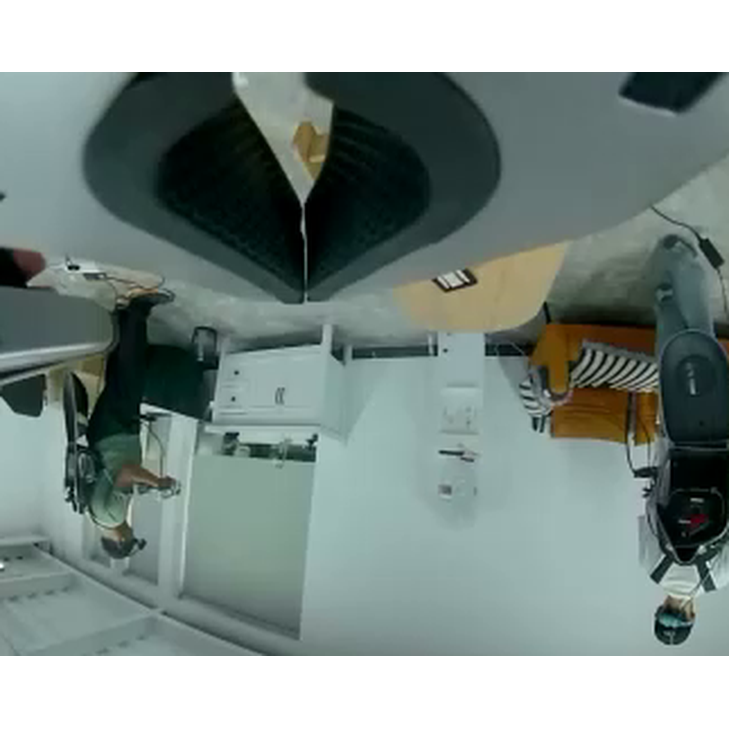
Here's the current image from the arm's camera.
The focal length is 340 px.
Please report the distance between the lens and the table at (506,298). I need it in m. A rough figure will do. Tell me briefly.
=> Roughly 1.1 meters.
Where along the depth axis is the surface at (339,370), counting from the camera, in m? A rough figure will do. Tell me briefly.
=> 2.6 meters.
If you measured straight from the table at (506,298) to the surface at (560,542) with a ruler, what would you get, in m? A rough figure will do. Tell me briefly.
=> About 1.8 meters, straight-line.
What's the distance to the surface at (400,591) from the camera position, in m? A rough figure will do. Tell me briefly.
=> About 2.1 meters.
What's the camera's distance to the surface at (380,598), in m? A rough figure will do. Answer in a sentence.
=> The camera is 2.1 meters from the surface at (380,598).
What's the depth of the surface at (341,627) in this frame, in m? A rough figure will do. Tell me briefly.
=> Approximately 2.1 meters.
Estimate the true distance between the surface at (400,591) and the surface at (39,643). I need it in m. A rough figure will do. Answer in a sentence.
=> It comes to 3.4 meters.
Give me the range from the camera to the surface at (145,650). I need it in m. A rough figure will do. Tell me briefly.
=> 2.0 meters or so.
